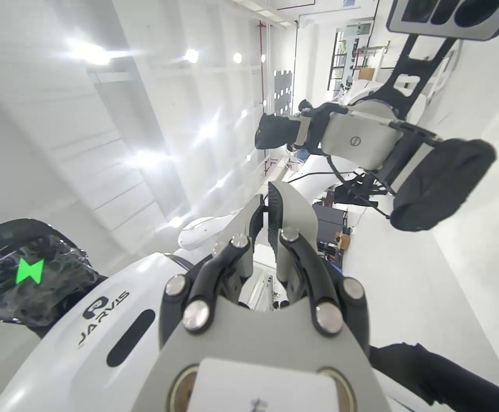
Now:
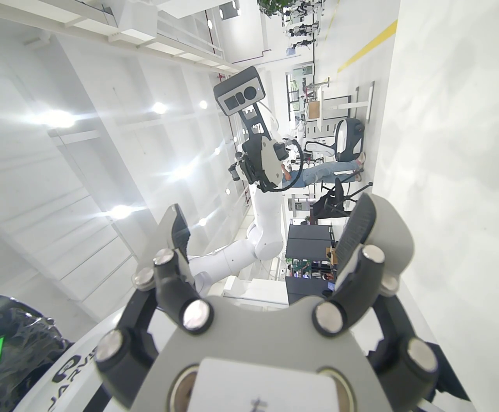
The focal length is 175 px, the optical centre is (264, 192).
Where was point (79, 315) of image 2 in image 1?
[108, 242]
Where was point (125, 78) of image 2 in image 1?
[161, 15]
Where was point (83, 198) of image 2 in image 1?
[115, 140]
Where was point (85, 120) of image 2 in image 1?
[119, 59]
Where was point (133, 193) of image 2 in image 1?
[159, 143]
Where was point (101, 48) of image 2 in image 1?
out of view
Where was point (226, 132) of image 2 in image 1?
[256, 94]
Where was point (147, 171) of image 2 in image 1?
[174, 123]
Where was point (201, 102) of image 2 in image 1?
[236, 55]
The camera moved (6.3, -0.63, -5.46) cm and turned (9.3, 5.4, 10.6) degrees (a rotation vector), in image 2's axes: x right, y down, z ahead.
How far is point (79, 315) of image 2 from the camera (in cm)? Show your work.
In image 1: (108, 242)
Lens distortion: small
Corrected for the turn = (108, 242) rotated by (-9.3, -5.4, -10.6) degrees = (78, 317)
Shift in y = 317 − 315 = 2 px, too small to triangulate
Depth ≈ 324.6 cm
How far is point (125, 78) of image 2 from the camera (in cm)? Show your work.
In image 1: (161, 15)
Lens distortion: small
Corrected for the turn = (161, 15) rotated by (-9.3, -5.4, -10.6) degrees = (126, 76)
Shift in y = 76 − 78 = -2 px, too small to triangulate
Depth ≈ 391.5 cm
